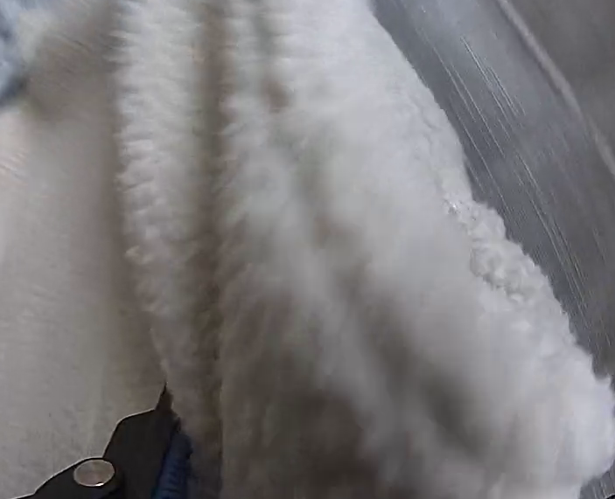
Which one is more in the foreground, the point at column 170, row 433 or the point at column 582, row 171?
The point at column 170, row 433
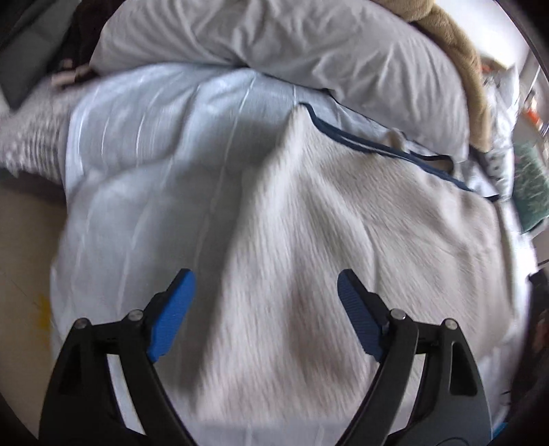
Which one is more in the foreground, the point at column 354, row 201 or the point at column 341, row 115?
The point at column 354, row 201
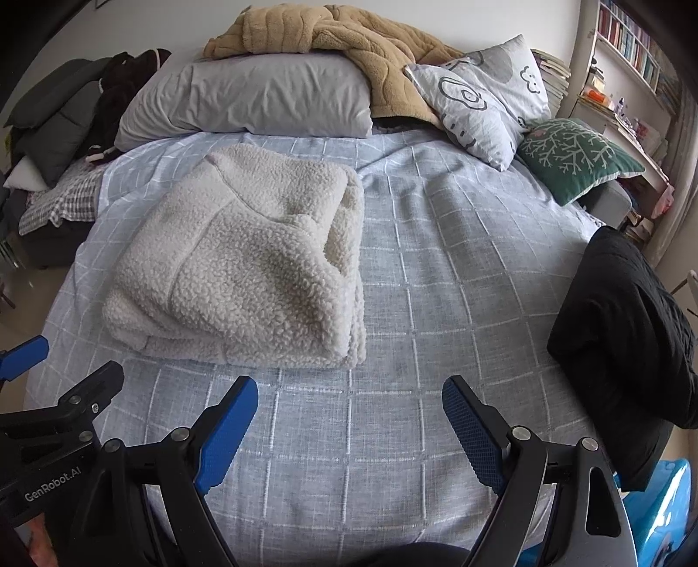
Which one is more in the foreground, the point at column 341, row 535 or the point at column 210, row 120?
The point at column 341, row 535
